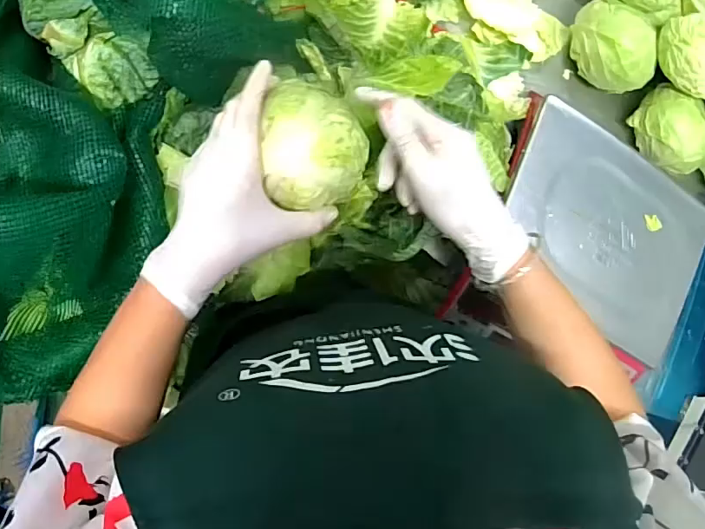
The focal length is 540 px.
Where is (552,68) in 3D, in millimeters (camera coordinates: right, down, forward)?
(285, -267, 669)

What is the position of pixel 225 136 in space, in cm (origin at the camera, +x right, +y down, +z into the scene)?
(-9.1, -9.5, 37.6)

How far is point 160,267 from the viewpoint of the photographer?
376 mm

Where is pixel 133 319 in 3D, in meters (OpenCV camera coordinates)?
(-0.157, 0.039, 0.360)

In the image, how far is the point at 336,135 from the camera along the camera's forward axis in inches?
15.07

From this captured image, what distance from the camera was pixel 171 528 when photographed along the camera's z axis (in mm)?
207

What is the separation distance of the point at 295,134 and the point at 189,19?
17.2 centimetres

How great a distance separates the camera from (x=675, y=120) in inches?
23.03

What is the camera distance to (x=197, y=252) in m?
0.37

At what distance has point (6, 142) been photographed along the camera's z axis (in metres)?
0.44

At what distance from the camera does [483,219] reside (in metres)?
0.38

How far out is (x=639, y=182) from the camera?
0.57m

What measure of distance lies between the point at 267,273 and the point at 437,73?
0.945 feet

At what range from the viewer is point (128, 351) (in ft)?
1.15
